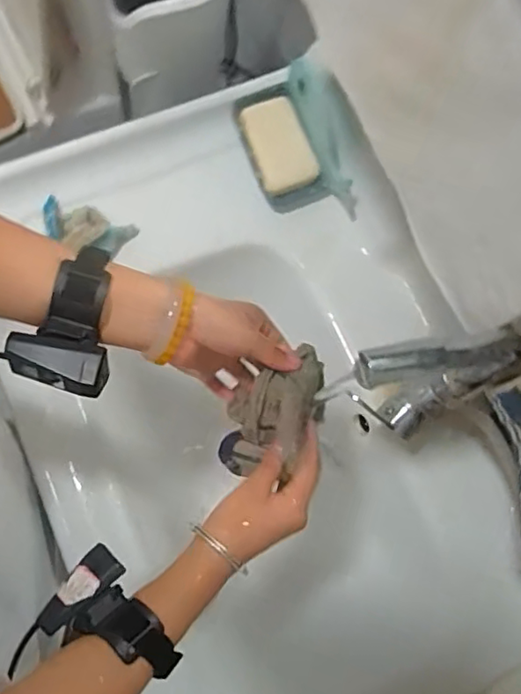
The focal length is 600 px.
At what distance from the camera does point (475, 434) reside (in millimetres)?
641

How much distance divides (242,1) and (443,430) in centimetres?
63.8

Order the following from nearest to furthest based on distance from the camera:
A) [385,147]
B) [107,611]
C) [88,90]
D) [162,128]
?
[107,611] → [385,147] → [162,128] → [88,90]

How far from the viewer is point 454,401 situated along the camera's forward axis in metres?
0.55

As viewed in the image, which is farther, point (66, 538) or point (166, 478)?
point (166, 478)

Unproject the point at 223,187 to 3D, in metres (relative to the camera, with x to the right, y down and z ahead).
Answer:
(-0.044, -0.175, 0.690)

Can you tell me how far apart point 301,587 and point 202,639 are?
0.408ft

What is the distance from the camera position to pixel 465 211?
0.46 meters

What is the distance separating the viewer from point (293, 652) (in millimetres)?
609

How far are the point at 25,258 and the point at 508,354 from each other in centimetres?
34.0

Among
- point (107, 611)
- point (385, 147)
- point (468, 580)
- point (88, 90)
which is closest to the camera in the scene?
point (107, 611)

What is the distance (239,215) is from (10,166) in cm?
25.4

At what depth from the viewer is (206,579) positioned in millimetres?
438

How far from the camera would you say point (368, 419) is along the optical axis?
0.67 m

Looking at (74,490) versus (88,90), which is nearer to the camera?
(74,490)

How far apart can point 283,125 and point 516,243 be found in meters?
0.36

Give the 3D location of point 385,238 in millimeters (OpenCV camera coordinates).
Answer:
(135, -115, 693)

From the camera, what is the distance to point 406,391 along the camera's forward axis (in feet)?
1.88

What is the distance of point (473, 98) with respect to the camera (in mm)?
414

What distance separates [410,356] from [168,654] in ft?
0.87

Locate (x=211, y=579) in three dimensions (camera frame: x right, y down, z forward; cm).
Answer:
(-3.8, 18.0, 44.1)

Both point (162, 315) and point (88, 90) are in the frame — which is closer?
point (162, 315)

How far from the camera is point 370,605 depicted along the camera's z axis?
0.63 meters
